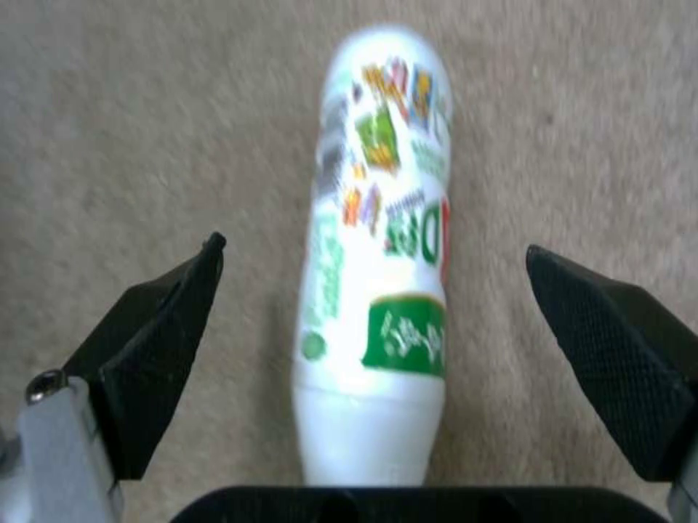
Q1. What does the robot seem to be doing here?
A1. It seems to be lining up its gripper to pick up a white bottle-like container.

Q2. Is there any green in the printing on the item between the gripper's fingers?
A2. Yes, its printing includes green patches and green lettering.

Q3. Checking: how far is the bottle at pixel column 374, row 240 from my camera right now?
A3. approximately 0.115 meters

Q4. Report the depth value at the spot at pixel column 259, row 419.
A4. approximately 0.165 meters

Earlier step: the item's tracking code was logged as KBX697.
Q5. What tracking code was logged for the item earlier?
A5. The tracking code logged earlier was KBX697.

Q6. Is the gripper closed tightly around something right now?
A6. No, it's open.

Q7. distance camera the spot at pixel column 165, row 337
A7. approximately 0.085 meters

